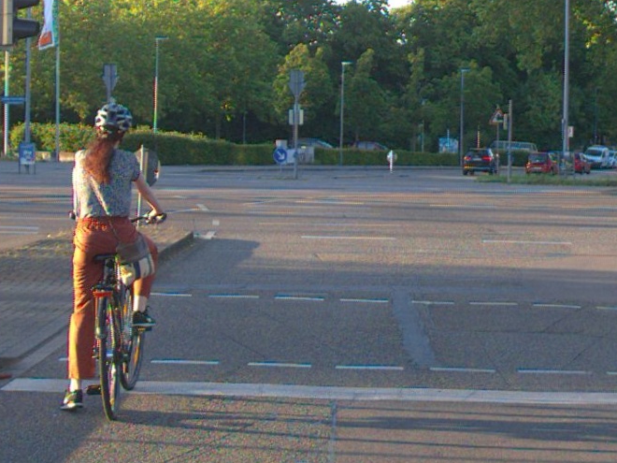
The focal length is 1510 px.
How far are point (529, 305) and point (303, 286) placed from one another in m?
2.61

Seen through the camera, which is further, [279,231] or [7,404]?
[279,231]

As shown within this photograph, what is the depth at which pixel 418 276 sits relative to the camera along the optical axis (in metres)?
18.4

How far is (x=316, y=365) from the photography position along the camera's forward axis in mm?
11364

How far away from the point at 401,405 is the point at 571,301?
7.08m

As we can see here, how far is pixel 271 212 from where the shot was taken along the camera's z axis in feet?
102

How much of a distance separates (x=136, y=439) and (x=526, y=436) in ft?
7.08

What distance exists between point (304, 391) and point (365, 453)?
6.59 ft

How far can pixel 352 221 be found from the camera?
2883 centimetres

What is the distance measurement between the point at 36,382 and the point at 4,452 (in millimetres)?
2179

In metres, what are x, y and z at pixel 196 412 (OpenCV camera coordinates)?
(-0.66, 1.02, 9.14)

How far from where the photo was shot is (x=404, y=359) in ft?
38.5

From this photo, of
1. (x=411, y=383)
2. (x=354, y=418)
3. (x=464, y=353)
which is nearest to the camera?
(x=354, y=418)

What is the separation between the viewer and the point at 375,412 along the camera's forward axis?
9344 mm

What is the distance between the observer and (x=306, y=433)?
866 cm

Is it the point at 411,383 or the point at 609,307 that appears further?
the point at 609,307

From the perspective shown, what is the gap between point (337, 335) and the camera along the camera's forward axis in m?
13.1

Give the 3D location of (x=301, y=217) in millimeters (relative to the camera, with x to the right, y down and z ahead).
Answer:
(-133, -258, 29632)

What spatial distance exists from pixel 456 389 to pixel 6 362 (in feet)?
10.4

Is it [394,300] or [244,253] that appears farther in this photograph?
[244,253]

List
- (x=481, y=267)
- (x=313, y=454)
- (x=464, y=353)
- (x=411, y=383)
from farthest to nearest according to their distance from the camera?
1. (x=481, y=267)
2. (x=464, y=353)
3. (x=411, y=383)
4. (x=313, y=454)

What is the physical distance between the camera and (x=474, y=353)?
40.4 ft

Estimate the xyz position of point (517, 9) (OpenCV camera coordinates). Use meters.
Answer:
(9.79, -9.89, 70.05)
